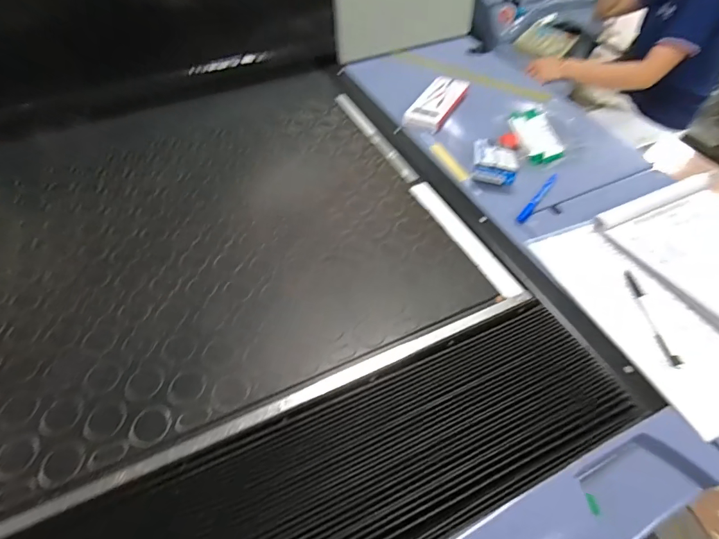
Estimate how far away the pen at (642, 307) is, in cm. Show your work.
Edges: (624, 271), (678, 368)
Physical span across the line of sight ≈ 13.8 cm
Span in the image = √((678 − 624)² + (368 − 271)²) = 111 px
Focal length ≈ 410 px
Distance from the camera = focal length × physical span ÷ span in the image = 410 × 13.8 ÷ 111 = 51.0 cm
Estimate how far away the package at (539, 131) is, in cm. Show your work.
Edges: (522, 111), (550, 162)
Physical span across the line of sight ≈ 11.4 cm
Span in the image = √((550 − 522)² + (162 − 111)²) = 58 px
Distance from the camera = focal length × physical span ÷ span in the image = 410 × 11.4 ÷ 58 = 80.6 cm
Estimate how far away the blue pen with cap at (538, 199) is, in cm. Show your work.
Edges: (557, 176), (517, 223)
Physical span across the line of sight ≈ 10.0 cm
Span in the image = √((557 − 517)² + (223 − 176)²) = 62 px
Distance from the camera = focal length × physical span ÷ span in the image = 410 × 10.0 ÷ 62 = 66.1 cm
